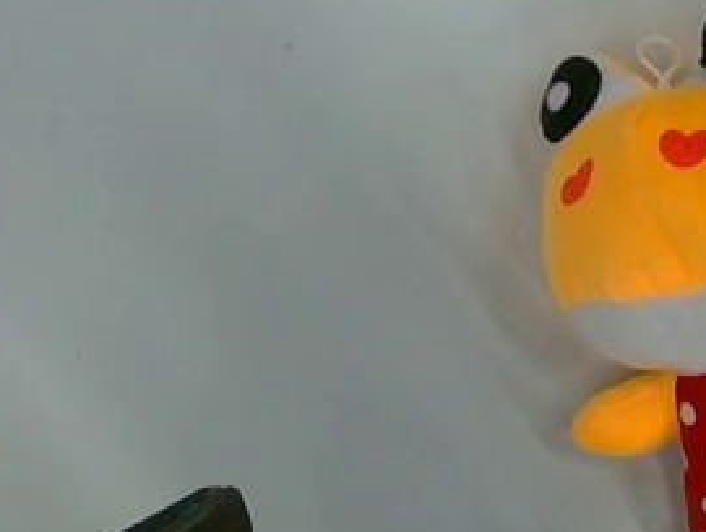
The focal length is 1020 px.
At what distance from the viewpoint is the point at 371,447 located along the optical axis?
37.3 centimetres

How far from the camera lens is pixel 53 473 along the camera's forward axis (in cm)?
40.0

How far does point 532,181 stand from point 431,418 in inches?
3.67

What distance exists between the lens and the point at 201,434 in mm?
388

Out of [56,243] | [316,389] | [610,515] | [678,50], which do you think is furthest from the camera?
[56,243]

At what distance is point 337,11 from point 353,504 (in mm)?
179

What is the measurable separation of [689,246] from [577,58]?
8.9 cm

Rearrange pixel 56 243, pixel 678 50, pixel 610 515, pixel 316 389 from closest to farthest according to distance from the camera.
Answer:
pixel 678 50 < pixel 610 515 < pixel 316 389 < pixel 56 243

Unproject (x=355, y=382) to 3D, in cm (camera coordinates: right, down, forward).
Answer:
(0.1, 4.3, 37.6)

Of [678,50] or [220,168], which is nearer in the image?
[678,50]

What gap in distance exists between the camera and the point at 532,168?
0.366 metres

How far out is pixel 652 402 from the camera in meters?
0.319

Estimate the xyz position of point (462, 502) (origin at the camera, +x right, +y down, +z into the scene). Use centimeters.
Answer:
(3.9, 8.6, 36.4)

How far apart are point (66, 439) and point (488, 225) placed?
178 millimetres

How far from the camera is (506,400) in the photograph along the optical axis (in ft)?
1.191

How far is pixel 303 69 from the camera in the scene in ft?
1.269

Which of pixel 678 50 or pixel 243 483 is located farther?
pixel 243 483

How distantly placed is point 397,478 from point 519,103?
143mm

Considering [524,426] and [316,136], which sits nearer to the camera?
[524,426]

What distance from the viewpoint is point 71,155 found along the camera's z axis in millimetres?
405

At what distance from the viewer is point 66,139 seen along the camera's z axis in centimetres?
40.5

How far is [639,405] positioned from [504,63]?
0.435ft

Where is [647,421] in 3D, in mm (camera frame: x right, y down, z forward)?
(96, 50, 320)
